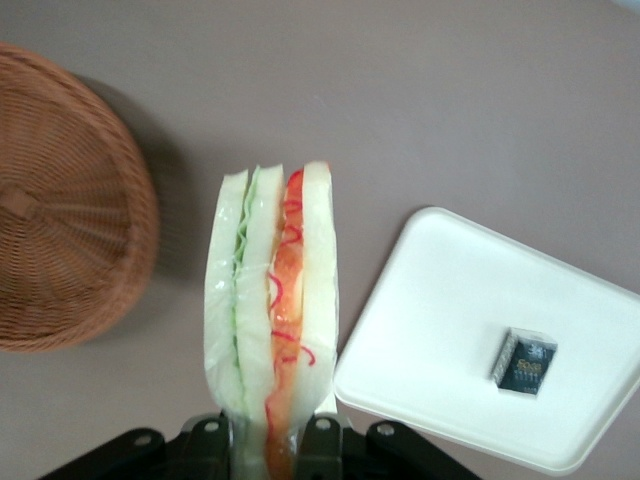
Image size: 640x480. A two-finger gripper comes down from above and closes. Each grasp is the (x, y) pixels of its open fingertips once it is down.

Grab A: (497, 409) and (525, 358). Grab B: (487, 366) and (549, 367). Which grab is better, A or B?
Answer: B

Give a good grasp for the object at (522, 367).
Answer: [[488, 355], [552, 367]]

